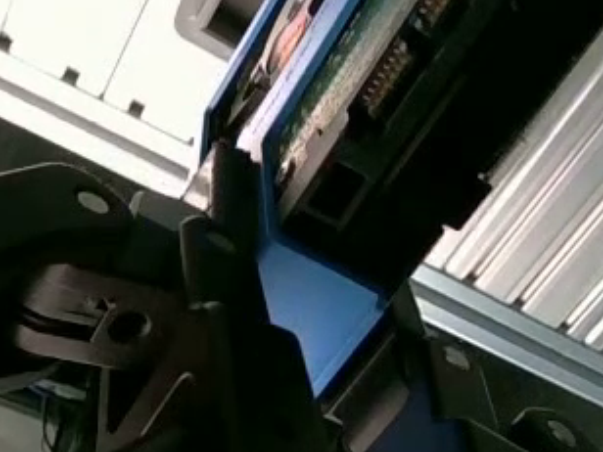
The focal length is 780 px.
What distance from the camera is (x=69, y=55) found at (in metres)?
0.43

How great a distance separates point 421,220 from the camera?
126mm

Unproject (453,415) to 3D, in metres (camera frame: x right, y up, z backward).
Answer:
(0.022, -0.027, -0.111)

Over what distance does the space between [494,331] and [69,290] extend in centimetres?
46.2

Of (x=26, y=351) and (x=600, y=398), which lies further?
(x=600, y=398)

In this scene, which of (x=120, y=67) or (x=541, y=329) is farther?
(x=541, y=329)

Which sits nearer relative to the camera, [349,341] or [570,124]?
[349,341]

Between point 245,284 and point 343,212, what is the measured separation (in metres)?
0.03

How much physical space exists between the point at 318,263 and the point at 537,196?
38.9 centimetres

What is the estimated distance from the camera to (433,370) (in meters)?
0.12

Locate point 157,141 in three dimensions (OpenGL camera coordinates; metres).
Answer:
(-0.084, 0.049, -0.453)

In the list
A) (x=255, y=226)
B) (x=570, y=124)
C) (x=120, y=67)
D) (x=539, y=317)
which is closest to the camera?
(x=255, y=226)

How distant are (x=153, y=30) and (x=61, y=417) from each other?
104.1 cm

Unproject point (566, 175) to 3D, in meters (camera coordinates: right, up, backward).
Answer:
(0.159, 0.030, -0.483)

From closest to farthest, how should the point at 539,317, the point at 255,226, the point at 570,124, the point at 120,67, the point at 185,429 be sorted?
the point at 185,429, the point at 255,226, the point at 120,67, the point at 570,124, the point at 539,317

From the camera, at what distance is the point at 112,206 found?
0.11 metres

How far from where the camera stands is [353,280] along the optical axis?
0.419ft

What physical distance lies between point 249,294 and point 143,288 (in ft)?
0.05

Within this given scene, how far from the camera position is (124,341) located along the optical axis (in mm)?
108

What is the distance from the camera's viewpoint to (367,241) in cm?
12.8

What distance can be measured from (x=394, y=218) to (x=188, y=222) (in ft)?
0.11

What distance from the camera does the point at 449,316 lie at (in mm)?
520

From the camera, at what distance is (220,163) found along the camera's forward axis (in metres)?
0.15
